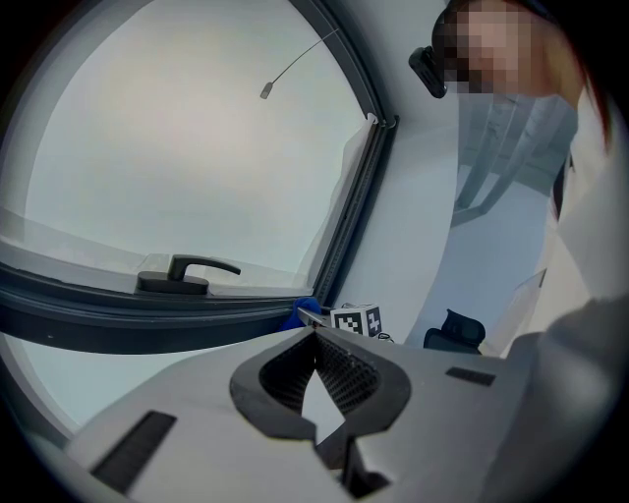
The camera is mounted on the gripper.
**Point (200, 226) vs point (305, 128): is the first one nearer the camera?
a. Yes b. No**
a.

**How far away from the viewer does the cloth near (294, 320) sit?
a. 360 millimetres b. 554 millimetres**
a.

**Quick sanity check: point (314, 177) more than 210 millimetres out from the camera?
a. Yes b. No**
a.

